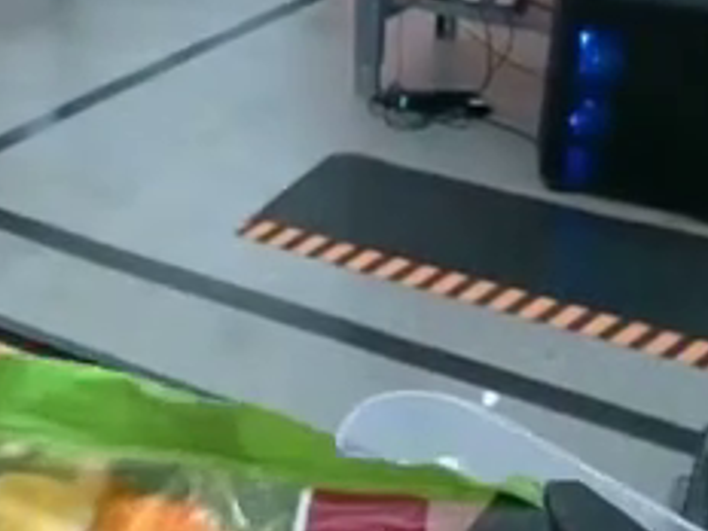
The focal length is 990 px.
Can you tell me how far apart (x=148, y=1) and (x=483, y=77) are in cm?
126.6

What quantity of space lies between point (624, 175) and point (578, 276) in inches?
15.93

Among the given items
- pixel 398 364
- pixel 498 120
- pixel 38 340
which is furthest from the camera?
pixel 498 120

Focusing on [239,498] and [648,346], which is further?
[648,346]

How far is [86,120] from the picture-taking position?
267.8 centimetres

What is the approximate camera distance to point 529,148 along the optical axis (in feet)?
8.501

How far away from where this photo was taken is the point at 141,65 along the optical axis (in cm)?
300.3

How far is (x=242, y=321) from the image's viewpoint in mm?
1893

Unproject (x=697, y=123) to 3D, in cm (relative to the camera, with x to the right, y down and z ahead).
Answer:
(77.4, -31.8, 220.1)

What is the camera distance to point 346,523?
0.331ft

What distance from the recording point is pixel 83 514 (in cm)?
11.0

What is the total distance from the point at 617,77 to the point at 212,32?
1.503m

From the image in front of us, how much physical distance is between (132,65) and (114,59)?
7.9 centimetres

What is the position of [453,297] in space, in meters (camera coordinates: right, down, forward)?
(0.201, 0.066, 1.973)

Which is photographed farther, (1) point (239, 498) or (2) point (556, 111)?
(2) point (556, 111)

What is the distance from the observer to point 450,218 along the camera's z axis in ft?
7.414

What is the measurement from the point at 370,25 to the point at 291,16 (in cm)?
66.0

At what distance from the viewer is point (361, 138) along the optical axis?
2.606 m

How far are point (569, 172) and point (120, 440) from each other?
235.2 centimetres

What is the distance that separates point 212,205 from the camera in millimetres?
2284

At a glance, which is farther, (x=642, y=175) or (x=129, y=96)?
(x=129, y=96)

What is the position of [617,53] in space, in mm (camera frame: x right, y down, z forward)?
(592, -471, 2212)

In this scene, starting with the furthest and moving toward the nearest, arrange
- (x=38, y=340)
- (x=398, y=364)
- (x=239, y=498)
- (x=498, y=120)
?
(x=498, y=120) > (x=398, y=364) > (x=38, y=340) > (x=239, y=498)
